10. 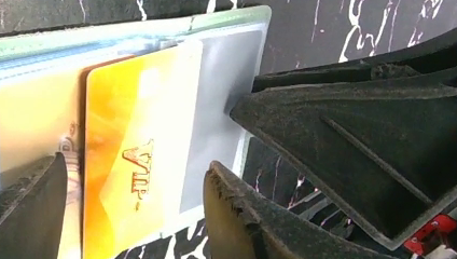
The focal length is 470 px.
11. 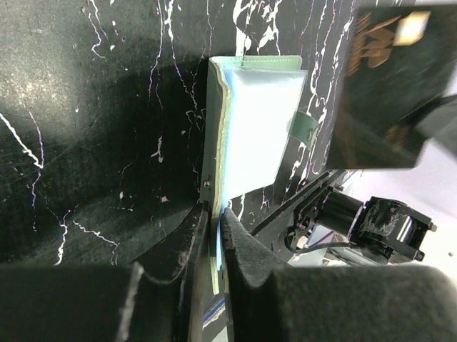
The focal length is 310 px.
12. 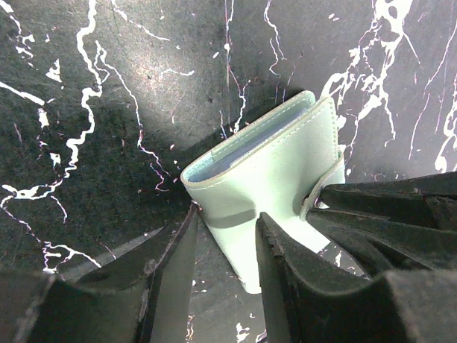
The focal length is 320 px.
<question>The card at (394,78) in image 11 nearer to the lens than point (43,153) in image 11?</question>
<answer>No</answer>
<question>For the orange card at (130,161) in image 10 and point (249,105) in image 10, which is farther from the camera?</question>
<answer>Point (249,105) in image 10</answer>
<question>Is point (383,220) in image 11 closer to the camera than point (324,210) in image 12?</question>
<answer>No</answer>
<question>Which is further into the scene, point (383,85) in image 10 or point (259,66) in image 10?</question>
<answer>Point (259,66) in image 10</answer>
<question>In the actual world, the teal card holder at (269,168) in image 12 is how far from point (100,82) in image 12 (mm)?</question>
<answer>Approx. 75 mm</answer>
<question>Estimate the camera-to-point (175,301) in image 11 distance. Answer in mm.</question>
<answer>Approx. 56 mm</answer>
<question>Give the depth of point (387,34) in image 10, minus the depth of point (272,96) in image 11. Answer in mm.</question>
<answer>149 mm</answer>
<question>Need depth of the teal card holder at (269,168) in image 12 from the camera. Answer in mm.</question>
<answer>Approx. 140 mm</answer>
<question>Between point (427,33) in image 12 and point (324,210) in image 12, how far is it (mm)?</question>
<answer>Approx. 123 mm</answer>
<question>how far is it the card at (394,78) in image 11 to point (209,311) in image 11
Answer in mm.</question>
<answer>Approx. 266 mm</answer>
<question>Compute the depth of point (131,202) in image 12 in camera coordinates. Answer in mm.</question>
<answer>Approx. 136 mm</answer>
